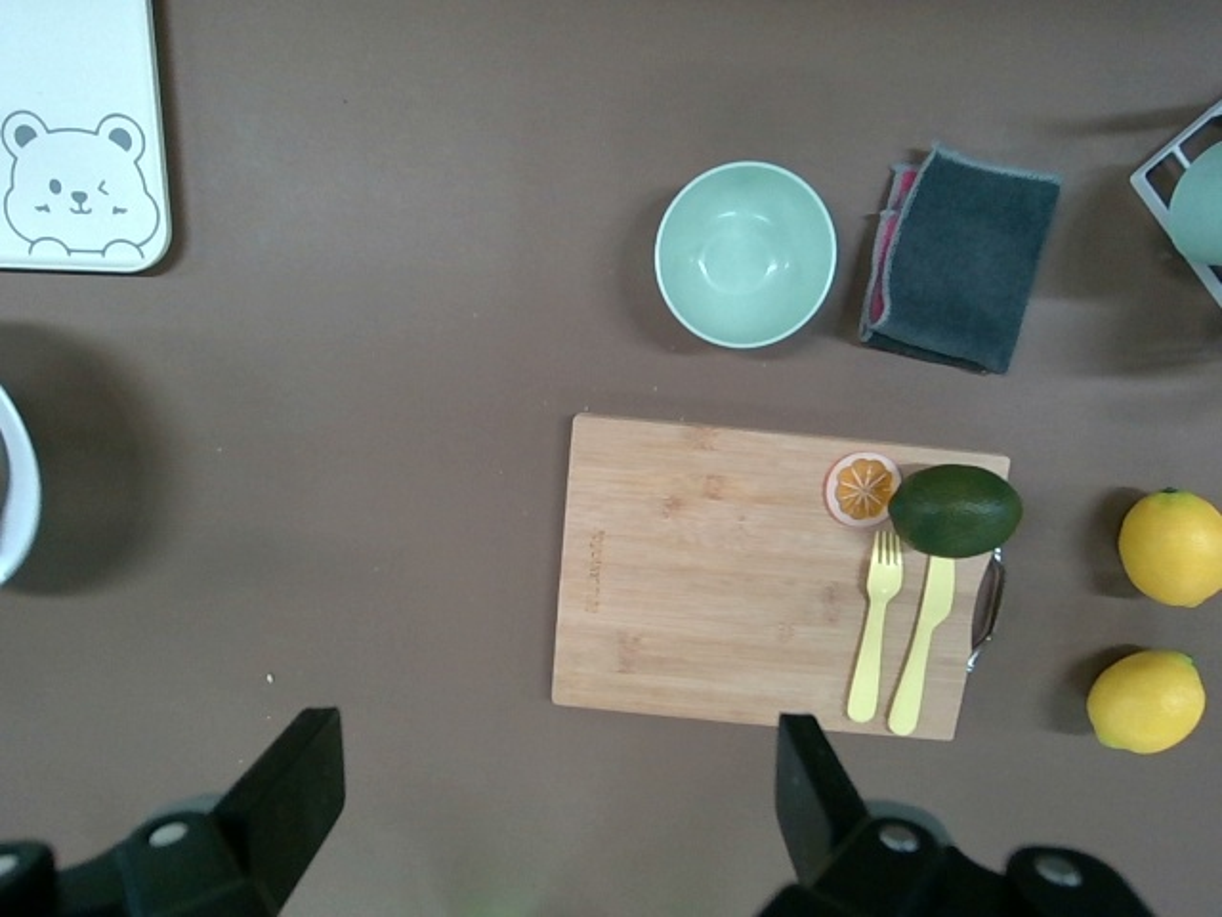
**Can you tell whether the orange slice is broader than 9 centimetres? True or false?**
False

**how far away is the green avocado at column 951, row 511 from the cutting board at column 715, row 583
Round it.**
~18 centimetres

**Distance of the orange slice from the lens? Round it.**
~55 centimetres

